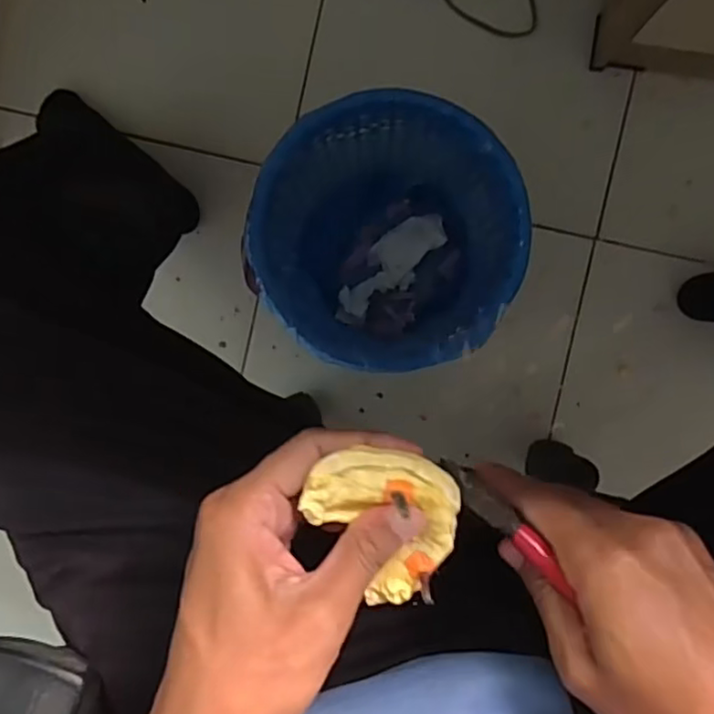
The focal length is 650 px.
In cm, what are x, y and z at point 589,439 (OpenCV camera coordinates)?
(29.7, 10.6, 83.2)

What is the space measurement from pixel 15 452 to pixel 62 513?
0.05 meters

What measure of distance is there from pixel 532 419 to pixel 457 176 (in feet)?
1.07

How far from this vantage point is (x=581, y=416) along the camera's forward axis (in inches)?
32.94

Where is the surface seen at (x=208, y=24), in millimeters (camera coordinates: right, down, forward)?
(-186, -418, 817)

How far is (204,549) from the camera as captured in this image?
0.24m

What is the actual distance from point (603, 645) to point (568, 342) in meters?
0.63

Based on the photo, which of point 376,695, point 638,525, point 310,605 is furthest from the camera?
point 376,695

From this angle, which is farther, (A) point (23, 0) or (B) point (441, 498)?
(A) point (23, 0)

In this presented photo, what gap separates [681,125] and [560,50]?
18.0 cm

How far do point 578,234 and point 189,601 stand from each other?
2.381 feet

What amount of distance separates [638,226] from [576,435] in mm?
275

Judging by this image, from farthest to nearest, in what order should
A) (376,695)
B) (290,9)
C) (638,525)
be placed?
(290,9) → (376,695) → (638,525)

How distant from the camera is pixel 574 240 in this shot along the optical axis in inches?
32.60

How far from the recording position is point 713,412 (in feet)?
2.58

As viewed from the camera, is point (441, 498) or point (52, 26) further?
point (52, 26)

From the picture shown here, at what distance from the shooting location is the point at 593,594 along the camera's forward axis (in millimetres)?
244

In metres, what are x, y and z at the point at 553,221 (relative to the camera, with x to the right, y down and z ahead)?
(0.251, -0.173, 0.831)

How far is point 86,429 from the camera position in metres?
0.37

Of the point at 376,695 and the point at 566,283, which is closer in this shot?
the point at 376,695

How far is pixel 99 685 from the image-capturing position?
0.32 meters

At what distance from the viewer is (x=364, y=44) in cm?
82.8

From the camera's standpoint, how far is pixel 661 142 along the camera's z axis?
819 mm
